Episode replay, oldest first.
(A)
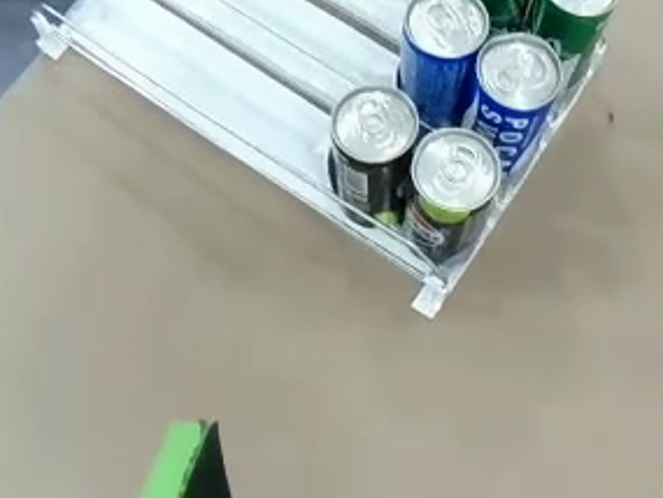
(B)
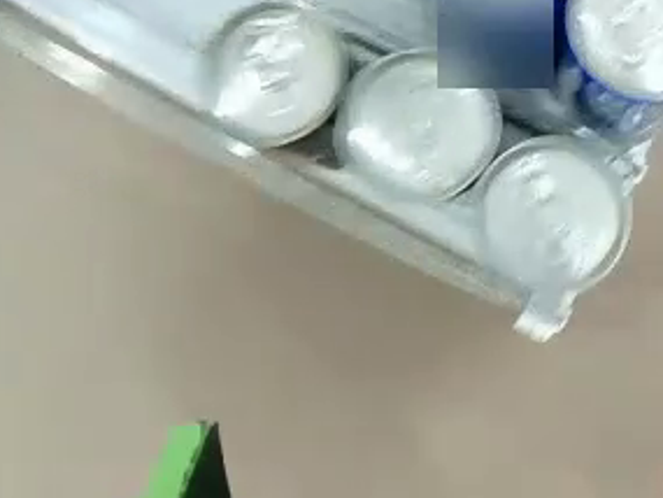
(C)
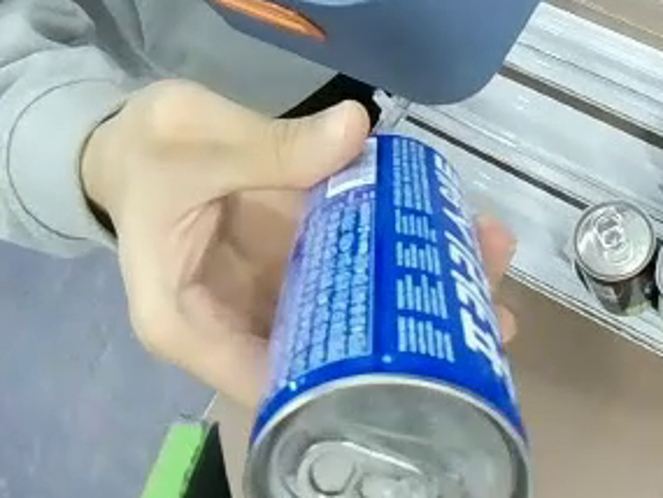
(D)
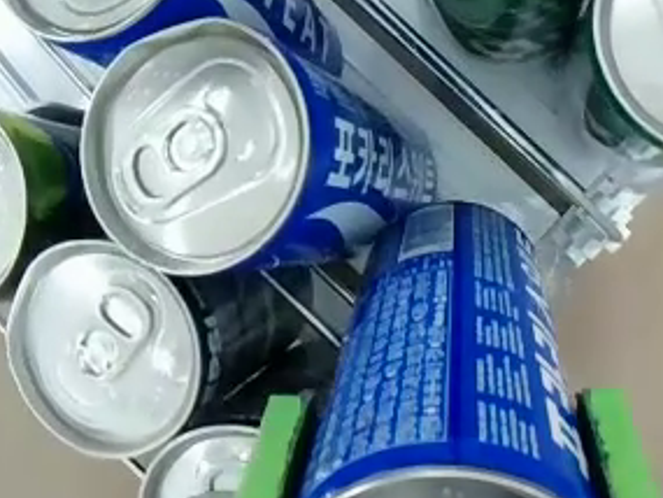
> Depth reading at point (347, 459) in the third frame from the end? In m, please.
0.413
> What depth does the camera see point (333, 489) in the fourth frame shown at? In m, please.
0.111
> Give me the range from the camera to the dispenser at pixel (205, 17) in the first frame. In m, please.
0.647
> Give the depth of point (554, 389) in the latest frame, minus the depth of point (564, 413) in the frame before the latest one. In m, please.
-0.451
